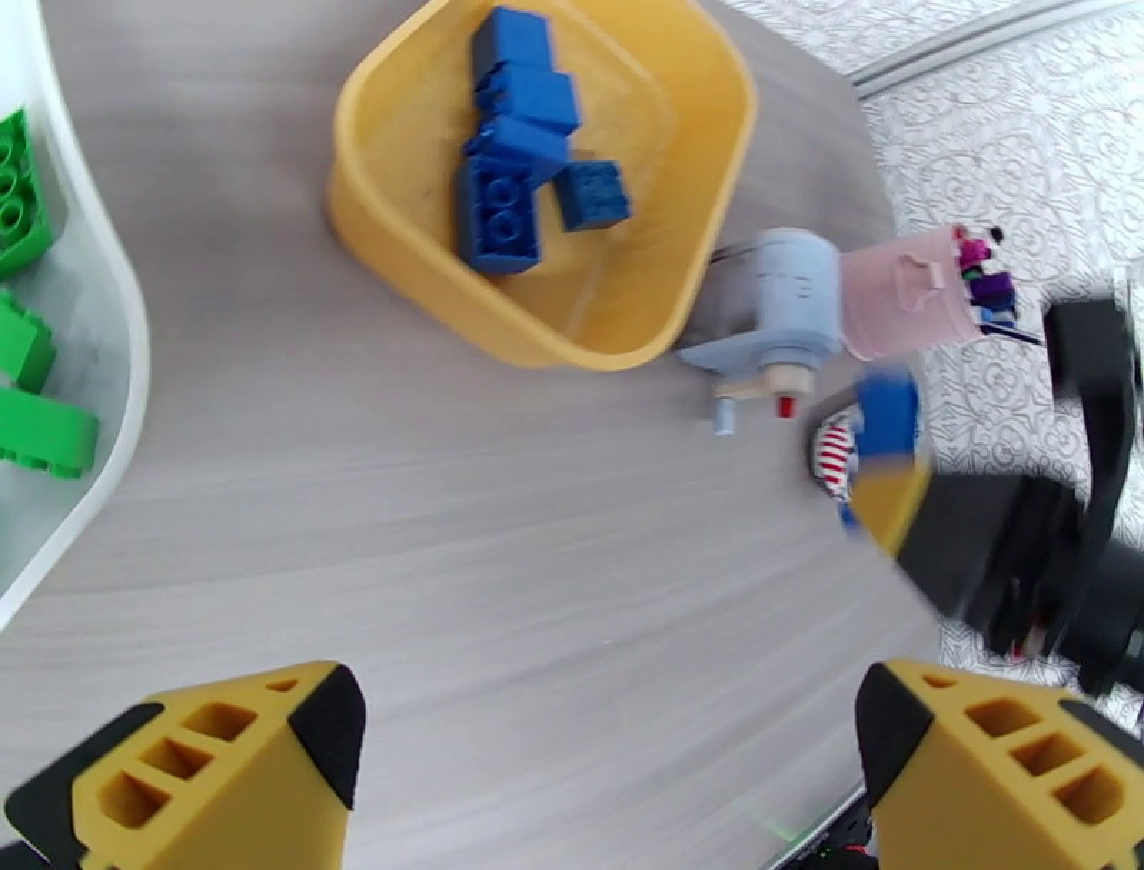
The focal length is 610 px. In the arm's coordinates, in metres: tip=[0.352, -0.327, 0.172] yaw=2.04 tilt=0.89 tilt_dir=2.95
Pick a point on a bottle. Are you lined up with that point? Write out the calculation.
Bottle: pixel (780, 306)
Spot straight below the gripper: (344, 604)
Offset right in the image ≈ 0.170 m
Offset up in the image ≈ 0.136 m
Image right, in the arm's axes = (cos(yaw), sin(yaw)) = (cos(2.04), sin(2.04)) = (-0.452, 0.892)
Image up, in the arm's axes = (-sin(yaw), cos(yaw)) = (-0.892, -0.452)
Move = offset right × image right + offset up × image up = 0.170 × (-0.452, 0.892) + 0.136 × (-0.892, -0.452) = (-0.198, 0.090) m
Target = tip + move = (0.352, -0.327) + (-0.198, 0.090) = (0.154, -0.237) m
Distance to move = √((-0.198)² + 0.090²) = 0.217 m
Lined up (within 0.02 m)? 0.217 ≥ 0.02, so no
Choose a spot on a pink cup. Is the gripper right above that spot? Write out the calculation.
Pink cup: pixel (915, 294)
Spot straight below the gripper: (344, 604)
Offset right in the image ≈ 0.336 m
Offset up in the image ≈ 0.189 m
Image right, in the arm's axes = (cos(yaw), sin(yaw)) = (cos(2.04), sin(2.04)) = (-0.452, 0.892)
Image up, in the arm's axes = (-sin(yaw), cos(yaw)) = (-0.892, -0.452)
Move = offset right × image right + offset up × image up = 0.336 × (-0.452, 0.892) + 0.189 × (-0.892, -0.452) = (-0.320, 0.214) m
Target = tip + move = (0.352, -0.327) + (-0.320, 0.214) = (0.032, -0.113) m
Distance to move = √((-0.320)² + 0.214²) = 0.385 m
Lined up (within 0.02 m)? 0.385 ≥ 0.02, so no
